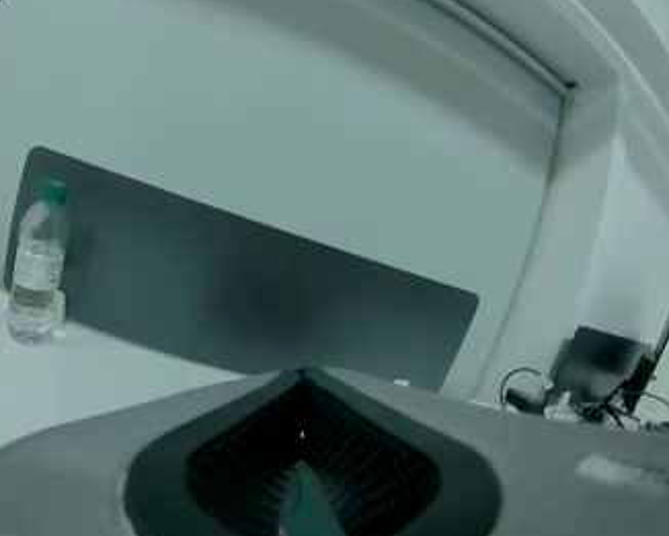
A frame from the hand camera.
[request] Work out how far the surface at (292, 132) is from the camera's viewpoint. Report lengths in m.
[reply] The camera is 0.681m from the surface at (292, 132).
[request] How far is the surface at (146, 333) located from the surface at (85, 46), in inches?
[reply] About 27.4in, straight-line.
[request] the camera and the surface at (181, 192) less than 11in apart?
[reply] No.
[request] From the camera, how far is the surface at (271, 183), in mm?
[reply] The surface at (271, 183) sits about 697mm away.
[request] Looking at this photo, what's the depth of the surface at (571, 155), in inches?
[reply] The surface at (571, 155) sits about 34.4in away.
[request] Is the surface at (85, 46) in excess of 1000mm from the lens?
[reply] No.
